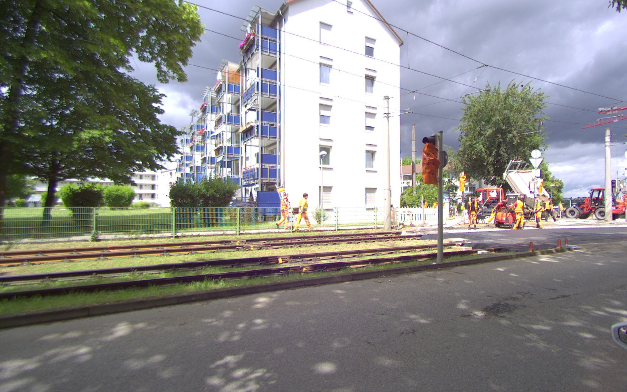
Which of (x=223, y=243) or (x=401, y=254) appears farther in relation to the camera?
(x=223, y=243)

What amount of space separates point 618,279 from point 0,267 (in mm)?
12926

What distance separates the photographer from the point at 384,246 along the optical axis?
10.5 metres

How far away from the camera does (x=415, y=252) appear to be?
9.11m

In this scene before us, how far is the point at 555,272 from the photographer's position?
22.0ft

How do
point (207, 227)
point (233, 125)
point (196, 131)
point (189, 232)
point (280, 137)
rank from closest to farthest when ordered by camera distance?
point (189, 232) → point (207, 227) → point (280, 137) → point (233, 125) → point (196, 131)

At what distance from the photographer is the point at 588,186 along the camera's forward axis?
93.1 ft

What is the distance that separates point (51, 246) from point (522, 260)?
13374mm

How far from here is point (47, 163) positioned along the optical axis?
45.4 ft

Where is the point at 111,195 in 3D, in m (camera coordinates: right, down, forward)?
(-21.11, -0.30, 33.25)

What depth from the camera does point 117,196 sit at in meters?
33.9

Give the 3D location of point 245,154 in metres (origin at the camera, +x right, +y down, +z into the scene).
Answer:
(-6.30, -3.77, 28.76)

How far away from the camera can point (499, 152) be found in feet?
157

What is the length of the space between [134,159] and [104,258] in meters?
8.36

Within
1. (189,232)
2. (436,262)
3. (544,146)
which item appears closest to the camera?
(436,262)

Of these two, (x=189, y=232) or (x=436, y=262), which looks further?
(x=189, y=232)

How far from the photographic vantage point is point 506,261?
7.82 m

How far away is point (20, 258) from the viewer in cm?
765

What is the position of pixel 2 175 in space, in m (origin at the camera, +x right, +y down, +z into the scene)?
(-12.14, -0.84, 12.46)

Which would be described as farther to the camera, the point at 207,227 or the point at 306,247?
the point at 207,227

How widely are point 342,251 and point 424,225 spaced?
368 inches

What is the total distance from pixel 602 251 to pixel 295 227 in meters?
11.1

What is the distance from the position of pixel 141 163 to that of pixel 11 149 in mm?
4629
